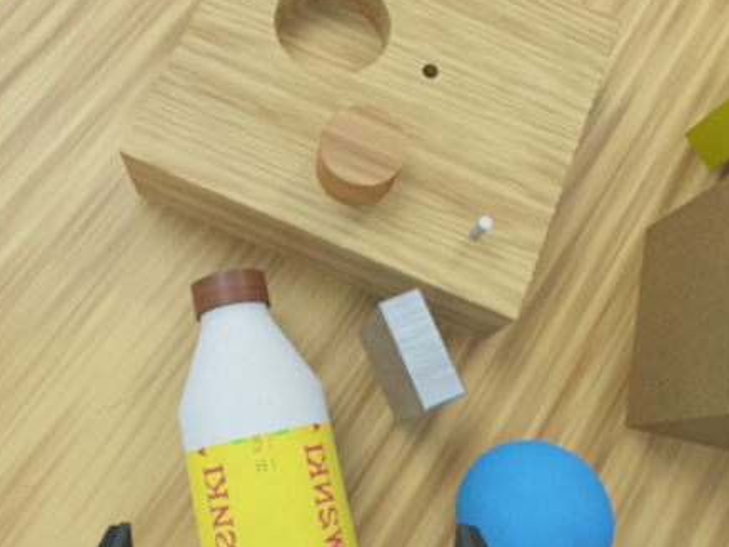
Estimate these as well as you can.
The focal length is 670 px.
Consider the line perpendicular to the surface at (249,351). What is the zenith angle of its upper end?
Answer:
about 26°
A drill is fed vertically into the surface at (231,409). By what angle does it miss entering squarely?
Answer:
about 16°
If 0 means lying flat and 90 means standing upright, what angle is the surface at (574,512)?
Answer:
about 10°
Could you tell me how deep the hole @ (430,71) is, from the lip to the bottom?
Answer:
about 0.8 centimeters
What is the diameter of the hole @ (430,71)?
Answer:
about 0.7 centimeters
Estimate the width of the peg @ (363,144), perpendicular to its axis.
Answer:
about 3.3 centimeters
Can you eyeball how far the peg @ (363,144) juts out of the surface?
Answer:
about 2.0 centimeters
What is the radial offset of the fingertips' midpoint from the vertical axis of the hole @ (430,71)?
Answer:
about 18.9 centimeters
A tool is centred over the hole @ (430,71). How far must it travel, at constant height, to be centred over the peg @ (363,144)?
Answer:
about 5.6 centimeters
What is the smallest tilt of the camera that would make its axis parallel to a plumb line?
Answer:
about 19°
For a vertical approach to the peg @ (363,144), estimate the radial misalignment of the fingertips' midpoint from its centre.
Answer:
about 13.6 centimeters
